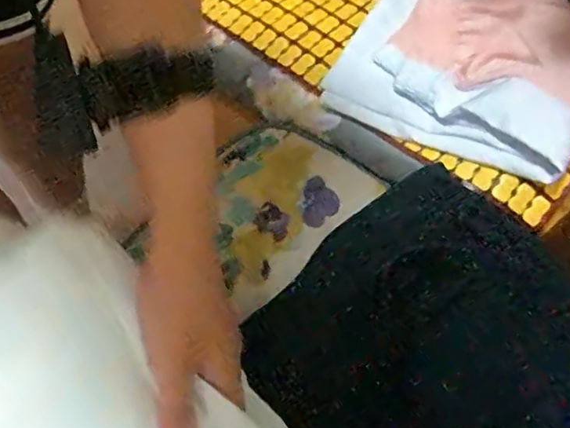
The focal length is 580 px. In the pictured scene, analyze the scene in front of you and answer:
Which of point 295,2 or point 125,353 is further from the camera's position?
point 295,2

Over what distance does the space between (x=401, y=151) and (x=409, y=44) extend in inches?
5.30

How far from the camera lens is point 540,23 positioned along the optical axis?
2.037ft

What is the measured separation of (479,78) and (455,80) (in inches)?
0.92

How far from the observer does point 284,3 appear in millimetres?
669

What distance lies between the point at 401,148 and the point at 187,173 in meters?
0.306

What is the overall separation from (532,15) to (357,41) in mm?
198

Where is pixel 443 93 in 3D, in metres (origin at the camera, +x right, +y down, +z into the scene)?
(0.158, -0.123, 0.568)

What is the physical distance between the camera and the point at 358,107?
600 millimetres

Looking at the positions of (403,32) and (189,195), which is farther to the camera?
(403,32)

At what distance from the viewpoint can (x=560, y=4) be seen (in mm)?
637

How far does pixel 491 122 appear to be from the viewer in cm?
53.3

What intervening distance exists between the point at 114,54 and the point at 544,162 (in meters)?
0.381

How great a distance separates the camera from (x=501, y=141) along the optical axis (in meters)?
0.533

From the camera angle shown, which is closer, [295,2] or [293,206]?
[293,206]

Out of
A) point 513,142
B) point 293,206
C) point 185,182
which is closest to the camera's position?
point 185,182

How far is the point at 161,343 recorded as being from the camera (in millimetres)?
343

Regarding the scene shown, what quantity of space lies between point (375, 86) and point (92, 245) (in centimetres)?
37.3

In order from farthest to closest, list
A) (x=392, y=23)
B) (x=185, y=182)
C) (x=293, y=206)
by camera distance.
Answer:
(x=392, y=23)
(x=293, y=206)
(x=185, y=182)

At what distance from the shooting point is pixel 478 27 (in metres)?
0.606

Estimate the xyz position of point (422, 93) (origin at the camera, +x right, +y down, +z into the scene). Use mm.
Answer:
(140, -125, 578)

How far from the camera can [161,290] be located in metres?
0.339

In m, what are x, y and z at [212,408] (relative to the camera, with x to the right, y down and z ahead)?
(-0.040, 0.106, 0.344)
